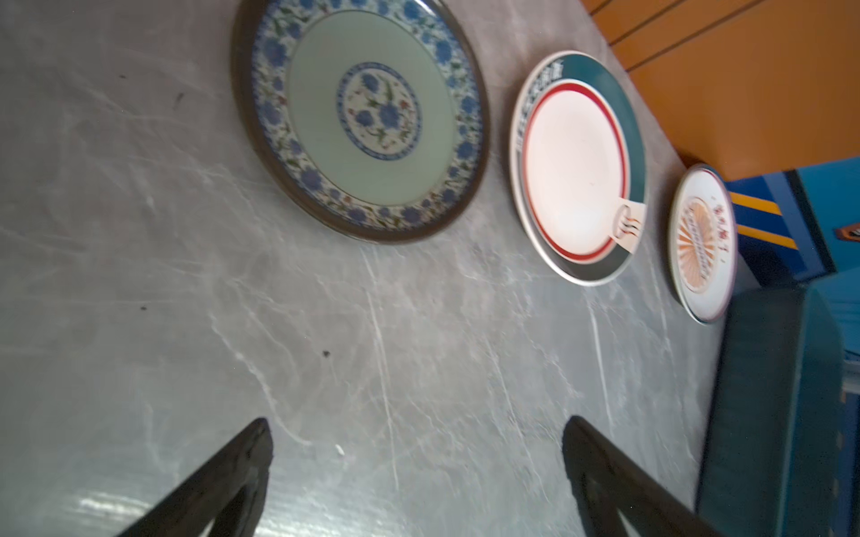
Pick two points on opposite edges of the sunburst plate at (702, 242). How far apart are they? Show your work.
Real size ≈ 17.9 cm
Opposite edges: (698, 166), (706, 322)
Apparent size = √((706 − 698)² + (322 − 166)²) = 156 px
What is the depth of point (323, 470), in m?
0.169
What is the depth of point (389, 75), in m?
0.189
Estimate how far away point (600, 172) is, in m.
0.285
